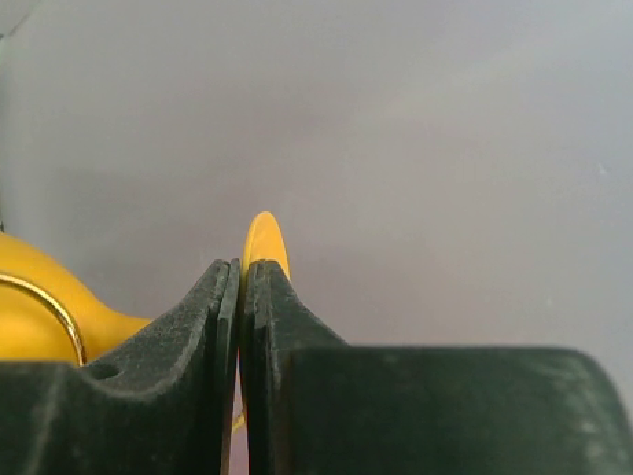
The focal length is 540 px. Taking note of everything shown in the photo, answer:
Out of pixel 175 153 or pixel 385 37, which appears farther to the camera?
pixel 175 153

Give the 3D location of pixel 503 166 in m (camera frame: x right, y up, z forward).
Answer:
(0.077, 0.030, 0.230)

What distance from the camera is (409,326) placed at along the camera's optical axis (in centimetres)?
25.8

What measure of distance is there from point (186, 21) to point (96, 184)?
150mm

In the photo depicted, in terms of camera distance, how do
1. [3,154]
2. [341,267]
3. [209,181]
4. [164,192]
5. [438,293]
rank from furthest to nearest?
[3,154], [164,192], [209,181], [341,267], [438,293]

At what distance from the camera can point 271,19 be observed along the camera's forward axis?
0.307 meters

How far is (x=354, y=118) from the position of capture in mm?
272

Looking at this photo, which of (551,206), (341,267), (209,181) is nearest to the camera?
(551,206)

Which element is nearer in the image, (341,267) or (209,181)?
(341,267)

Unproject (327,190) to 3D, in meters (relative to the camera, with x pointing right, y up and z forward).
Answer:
(0.005, 0.025, 0.282)

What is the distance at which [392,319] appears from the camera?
264 mm

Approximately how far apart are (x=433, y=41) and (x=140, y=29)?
0.237m

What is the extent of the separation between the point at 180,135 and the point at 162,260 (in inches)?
3.39

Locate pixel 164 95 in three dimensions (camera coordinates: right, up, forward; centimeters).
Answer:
(-10.6, 9.9, 36.4)

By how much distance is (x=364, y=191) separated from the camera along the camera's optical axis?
0.270 m

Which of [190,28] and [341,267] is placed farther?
[190,28]

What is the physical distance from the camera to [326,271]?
285mm

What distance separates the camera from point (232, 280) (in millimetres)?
130

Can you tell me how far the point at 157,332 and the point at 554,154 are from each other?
183mm

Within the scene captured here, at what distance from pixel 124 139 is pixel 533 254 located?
0.296 metres

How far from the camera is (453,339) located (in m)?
0.246

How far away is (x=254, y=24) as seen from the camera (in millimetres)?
314

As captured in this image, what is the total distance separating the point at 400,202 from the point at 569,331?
0.289ft
